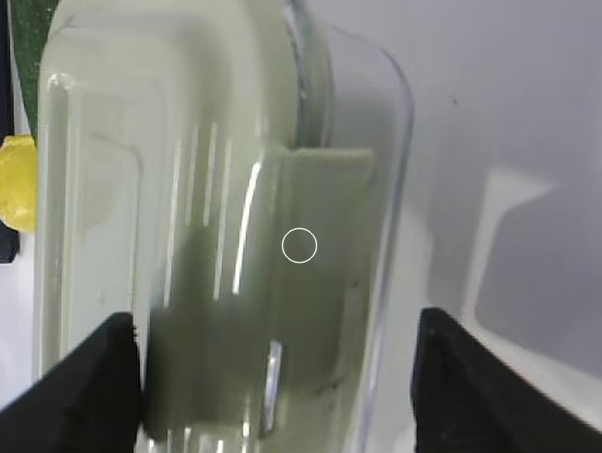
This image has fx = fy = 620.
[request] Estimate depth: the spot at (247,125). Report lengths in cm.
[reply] approximately 9.3 cm
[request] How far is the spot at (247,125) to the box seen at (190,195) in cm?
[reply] approximately 1.5 cm
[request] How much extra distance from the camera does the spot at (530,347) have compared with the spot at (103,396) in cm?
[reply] approximately 3.5 cm
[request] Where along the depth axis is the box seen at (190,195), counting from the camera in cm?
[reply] approximately 9.7 cm
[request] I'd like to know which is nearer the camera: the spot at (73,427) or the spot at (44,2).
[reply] the spot at (73,427)
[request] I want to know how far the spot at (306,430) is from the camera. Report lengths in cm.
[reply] approximately 10.7 cm
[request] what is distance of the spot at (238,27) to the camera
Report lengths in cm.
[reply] approximately 9.6 cm
